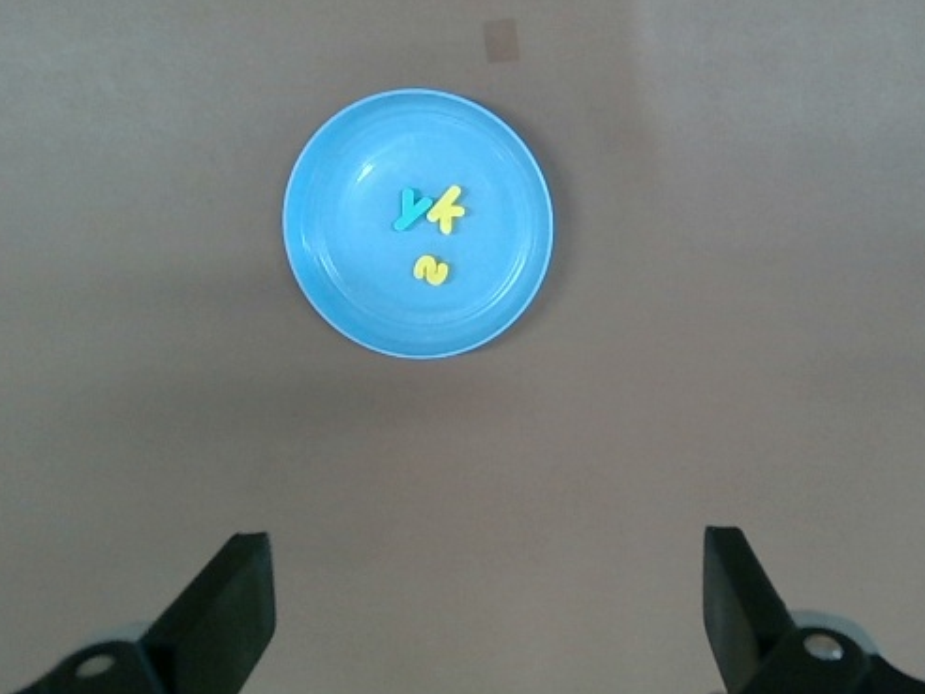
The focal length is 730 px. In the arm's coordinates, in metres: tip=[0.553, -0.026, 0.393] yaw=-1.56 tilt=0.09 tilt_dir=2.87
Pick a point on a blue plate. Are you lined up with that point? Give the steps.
Blue plate: at (358, 236)
Going straight down, the gripper lands at: (536, 264)
Gap right in the image ≈ -0.135 m
Gap up in the image ≈ 0.022 m
Image right, in the arm's axes = (cos(yaw), sin(yaw)) = (cos(-1.56), sin(-1.56)) = (0.011, -1.000)
Image up, in the arm's axes = (-sin(yaw), cos(yaw)) = (1.000, 0.011)
Move = gap right · image right + gap up · image up = -0.135 · (0.011, -1.000) + 0.022 · (1.000, 0.011) = (0.021, 0.135) m
New position = tip + move = (0.553, -0.026) + (0.021, 0.135) = (0.574, 0.109) m
Distance to move = √(0.021² + 0.135²) = 0.137 m
Lined up (within 0.02 m)? 0.137 ≥ 0.02, so no
